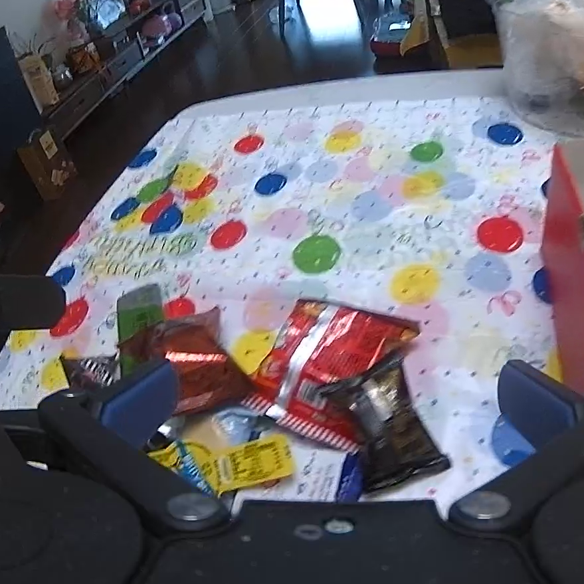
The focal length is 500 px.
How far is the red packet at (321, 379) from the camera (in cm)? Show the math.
Real size: about 9.6 cm
Opposite edges: (295, 431), (359, 309)
Apparent size = sqrt((359 - 295)^2 + (431 - 309)^2) = 138 px
Distance from the camera = focal length * real size / apparent size = 500 * 9.6 / 138 = 34.8 cm
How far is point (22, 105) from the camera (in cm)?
202.2
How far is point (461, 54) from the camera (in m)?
1.957
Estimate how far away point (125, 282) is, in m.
0.466
